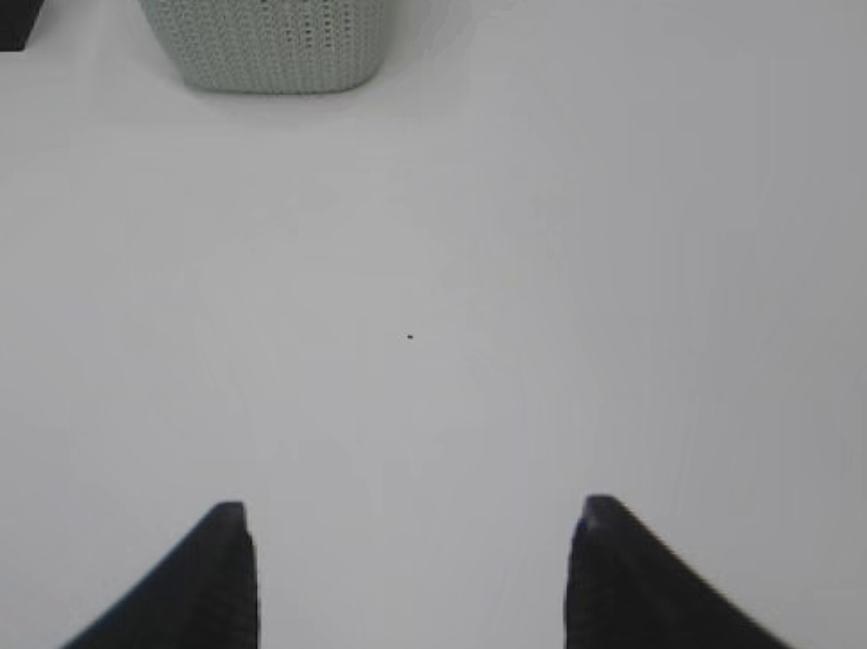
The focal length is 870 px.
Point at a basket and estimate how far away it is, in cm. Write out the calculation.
Location: (240, 34)
Opposite edges: (149, 19), (392, 19)
Apparent size = 392 - 149 = 243 px
Real size: about 13.4 cm
Distance = focal length * real size / apparent size = 870 * 13.4 / 243 = 48.0 cm
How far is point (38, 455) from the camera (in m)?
0.379
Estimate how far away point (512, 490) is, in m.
0.367
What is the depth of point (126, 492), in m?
0.368
